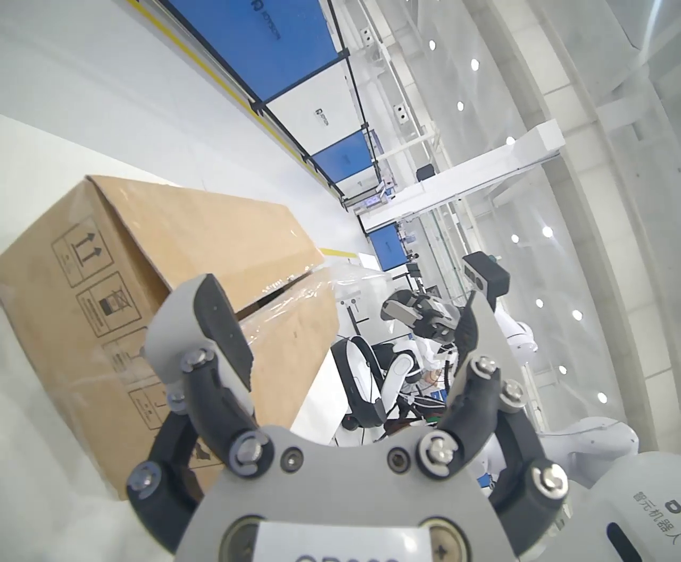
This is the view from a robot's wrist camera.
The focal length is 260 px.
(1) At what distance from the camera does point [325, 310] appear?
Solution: ~420 millimeters
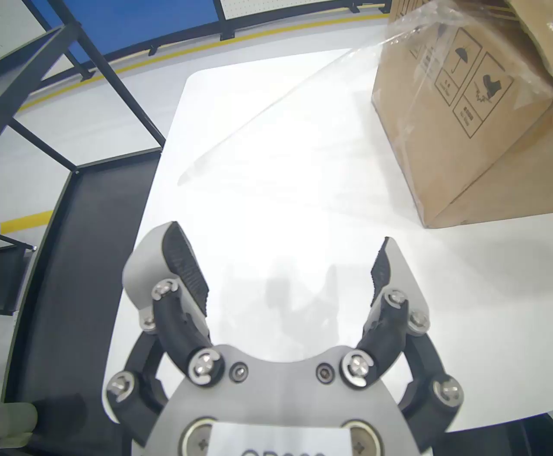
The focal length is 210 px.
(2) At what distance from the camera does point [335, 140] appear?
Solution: ~297 millimeters
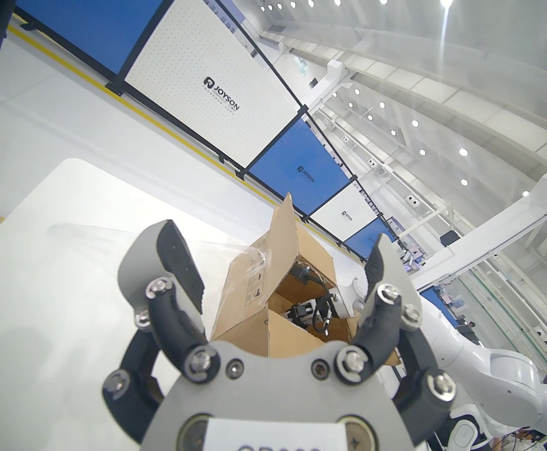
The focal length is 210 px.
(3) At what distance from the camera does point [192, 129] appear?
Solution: ~2174 millimeters
